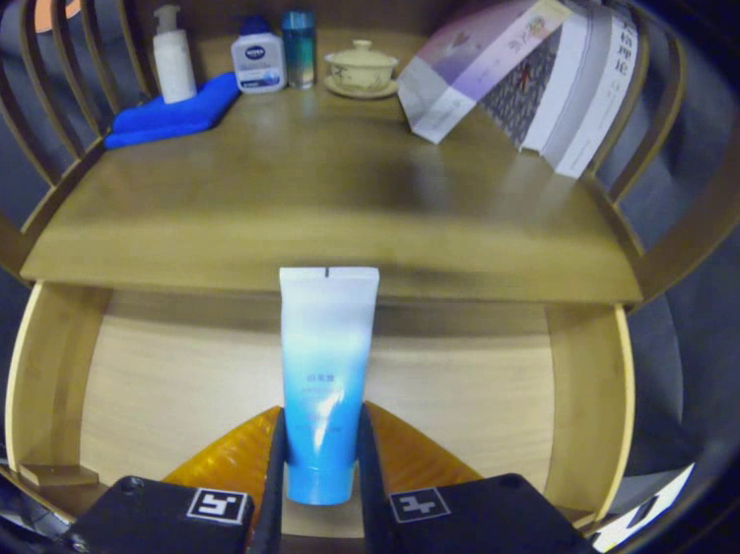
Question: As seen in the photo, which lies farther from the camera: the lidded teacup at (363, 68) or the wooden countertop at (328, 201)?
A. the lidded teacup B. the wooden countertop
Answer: A

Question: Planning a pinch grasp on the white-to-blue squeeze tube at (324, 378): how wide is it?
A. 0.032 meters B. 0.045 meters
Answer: A

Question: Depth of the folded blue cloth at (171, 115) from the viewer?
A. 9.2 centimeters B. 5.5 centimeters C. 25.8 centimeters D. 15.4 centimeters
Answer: C

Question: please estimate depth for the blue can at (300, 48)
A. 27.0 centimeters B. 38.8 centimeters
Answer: A

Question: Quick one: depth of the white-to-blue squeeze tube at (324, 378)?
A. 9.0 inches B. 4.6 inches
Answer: B

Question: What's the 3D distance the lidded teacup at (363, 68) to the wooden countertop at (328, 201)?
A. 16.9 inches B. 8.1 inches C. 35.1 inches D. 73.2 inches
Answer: B

